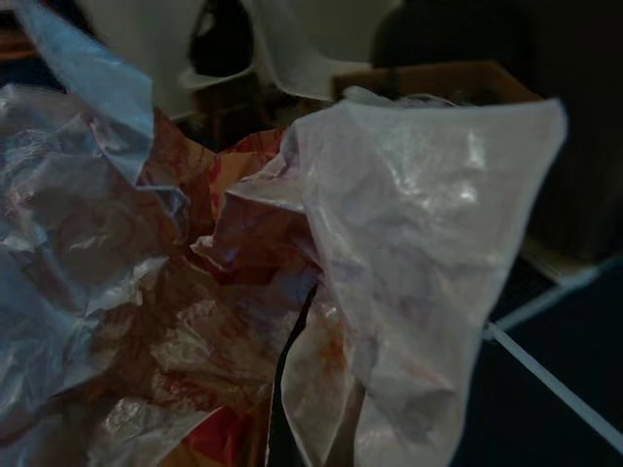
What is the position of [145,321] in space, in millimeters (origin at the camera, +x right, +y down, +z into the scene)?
(-53, 30, 127)

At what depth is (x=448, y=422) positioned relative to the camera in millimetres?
68

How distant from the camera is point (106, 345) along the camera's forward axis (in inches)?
4.77

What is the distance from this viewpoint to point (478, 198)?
7.5 cm

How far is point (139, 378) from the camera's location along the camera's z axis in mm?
124

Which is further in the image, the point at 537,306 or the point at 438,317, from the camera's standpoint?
the point at 537,306

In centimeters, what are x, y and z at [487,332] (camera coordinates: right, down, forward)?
(43.2, 25.6, 97.6)

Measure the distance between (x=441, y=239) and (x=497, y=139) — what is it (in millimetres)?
24

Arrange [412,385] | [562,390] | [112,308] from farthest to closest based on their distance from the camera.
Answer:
[562,390], [112,308], [412,385]

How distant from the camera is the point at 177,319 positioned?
13.0 centimetres

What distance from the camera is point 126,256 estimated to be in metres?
0.122

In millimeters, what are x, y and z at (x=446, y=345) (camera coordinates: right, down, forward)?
(23, 20, 68)

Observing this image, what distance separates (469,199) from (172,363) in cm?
10.9

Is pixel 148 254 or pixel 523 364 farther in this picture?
pixel 523 364

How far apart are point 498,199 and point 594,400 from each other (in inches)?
40.38

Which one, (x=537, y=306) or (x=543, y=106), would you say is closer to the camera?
(x=543, y=106)

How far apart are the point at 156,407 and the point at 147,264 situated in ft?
0.152

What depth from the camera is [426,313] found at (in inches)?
2.82

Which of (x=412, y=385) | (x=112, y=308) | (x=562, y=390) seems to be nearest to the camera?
(x=412, y=385)

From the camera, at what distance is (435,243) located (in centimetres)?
7.3

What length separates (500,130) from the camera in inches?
3.10
